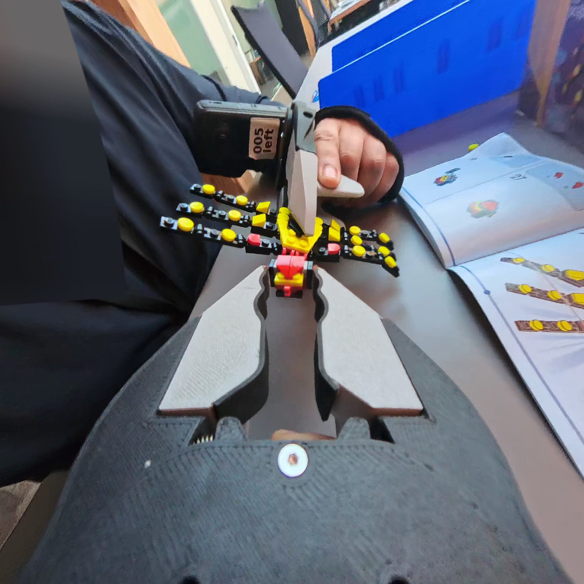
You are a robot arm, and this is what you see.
[request] Compute the norm of the vector from the spot at pixel (457, 178) to the spot at pixel (468, 210). (Unit: mm) Leave out the unit.
[reply] 58
[request] How much distance lies between the spot at pixel (152, 99) and the spot at pixel (571, 17), point to point? (Unit: mm) Leave out the unit.
[reply] 394
[request] Distance between the spot at pixel (575, 272) and the spot at pixel (342, 31) please
(Unit: mm) Leave out the unit.
[reply] 3236
